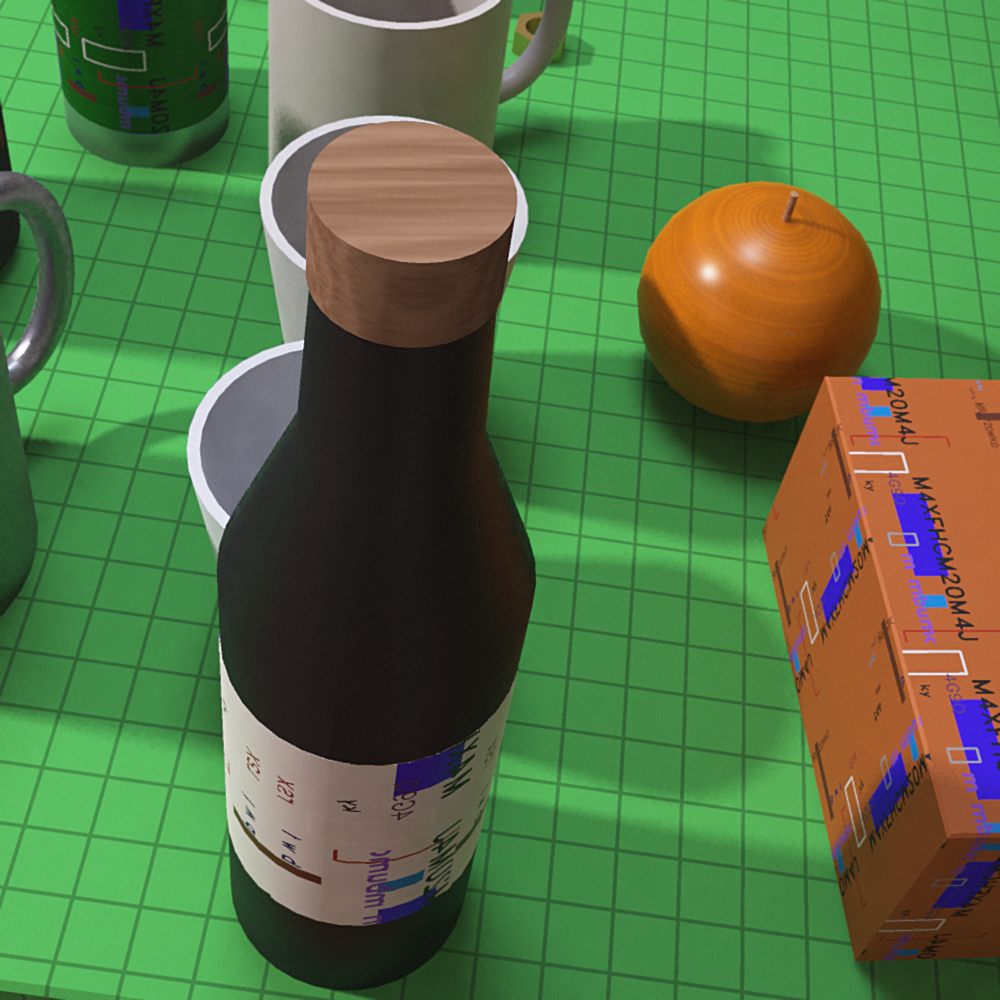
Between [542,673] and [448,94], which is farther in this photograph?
[448,94]

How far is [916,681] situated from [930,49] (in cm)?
37.0

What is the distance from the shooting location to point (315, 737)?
0.974 feet

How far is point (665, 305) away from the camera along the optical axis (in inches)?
19.11

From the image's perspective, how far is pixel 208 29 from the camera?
0.534 m

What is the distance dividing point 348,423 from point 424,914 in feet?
0.530

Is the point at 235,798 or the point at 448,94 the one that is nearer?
the point at 235,798

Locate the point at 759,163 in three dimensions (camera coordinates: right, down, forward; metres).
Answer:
(0.097, -0.126, 0.603)

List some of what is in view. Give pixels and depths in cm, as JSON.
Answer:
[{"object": "bottle", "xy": [376, 573], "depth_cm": 26.9}]

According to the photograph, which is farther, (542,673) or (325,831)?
(542,673)

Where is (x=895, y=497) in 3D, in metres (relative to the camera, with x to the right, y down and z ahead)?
(0.102, -0.001, 0.413)

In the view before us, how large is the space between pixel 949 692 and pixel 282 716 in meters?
0.167

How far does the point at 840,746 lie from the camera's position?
0.423 metres

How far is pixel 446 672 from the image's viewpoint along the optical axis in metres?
0.285

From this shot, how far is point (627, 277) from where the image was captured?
557 mm

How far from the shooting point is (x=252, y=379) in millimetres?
411

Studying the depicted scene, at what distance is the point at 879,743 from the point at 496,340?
20.0 cm

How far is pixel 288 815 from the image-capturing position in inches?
12.84
